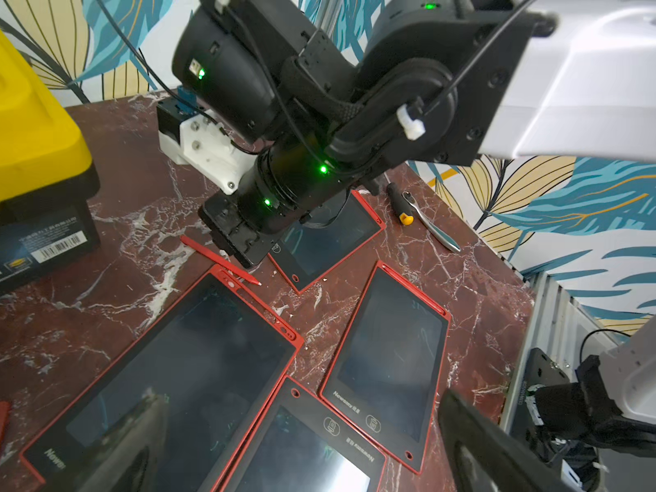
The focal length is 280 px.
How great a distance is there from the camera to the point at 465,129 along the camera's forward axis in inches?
5.37

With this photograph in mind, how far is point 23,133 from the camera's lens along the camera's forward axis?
158 millimetres

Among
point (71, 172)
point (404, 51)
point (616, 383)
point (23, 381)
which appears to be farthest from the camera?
point (616, 383)

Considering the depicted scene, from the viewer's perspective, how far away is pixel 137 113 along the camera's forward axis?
39.9cm

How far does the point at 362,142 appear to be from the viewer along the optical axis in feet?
0.463

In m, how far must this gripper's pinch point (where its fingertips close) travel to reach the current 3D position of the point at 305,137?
0.130

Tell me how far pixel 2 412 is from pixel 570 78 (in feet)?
1.363

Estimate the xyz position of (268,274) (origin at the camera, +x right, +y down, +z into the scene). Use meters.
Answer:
(-0.083, 0.036, 0.367)

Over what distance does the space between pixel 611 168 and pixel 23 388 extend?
83.7 cm

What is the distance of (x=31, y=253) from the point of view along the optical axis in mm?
219

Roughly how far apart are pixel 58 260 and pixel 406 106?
0.335m

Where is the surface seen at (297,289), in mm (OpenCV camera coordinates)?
(-43, 55, 370)

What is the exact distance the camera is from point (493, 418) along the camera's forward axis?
1.356 ft

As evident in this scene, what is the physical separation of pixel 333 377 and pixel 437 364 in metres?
0.167

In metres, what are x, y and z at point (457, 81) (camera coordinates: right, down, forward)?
(0.051, -0.062, 0.116)

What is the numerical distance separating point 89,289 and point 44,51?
0.303 metres

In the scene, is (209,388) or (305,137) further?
(209,388)

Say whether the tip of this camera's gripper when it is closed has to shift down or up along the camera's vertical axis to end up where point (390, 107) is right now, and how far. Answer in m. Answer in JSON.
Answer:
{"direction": "up", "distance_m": 0.109}

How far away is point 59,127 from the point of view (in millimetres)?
175

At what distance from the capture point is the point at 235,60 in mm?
142

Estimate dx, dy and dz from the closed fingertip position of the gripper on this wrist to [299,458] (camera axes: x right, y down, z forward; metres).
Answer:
(-0.021, 0.153, 0.186)

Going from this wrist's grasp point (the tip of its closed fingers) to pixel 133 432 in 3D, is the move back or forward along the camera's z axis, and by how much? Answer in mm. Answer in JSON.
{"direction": "back", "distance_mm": 23}

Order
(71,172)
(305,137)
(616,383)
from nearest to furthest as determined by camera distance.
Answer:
(305,137) → (71,172) → (616,383)

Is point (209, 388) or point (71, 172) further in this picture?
point (209, 388)

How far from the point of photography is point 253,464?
26.1cm

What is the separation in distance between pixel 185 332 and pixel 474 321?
0.452 m

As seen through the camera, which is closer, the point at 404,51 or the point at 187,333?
the point at 404,51
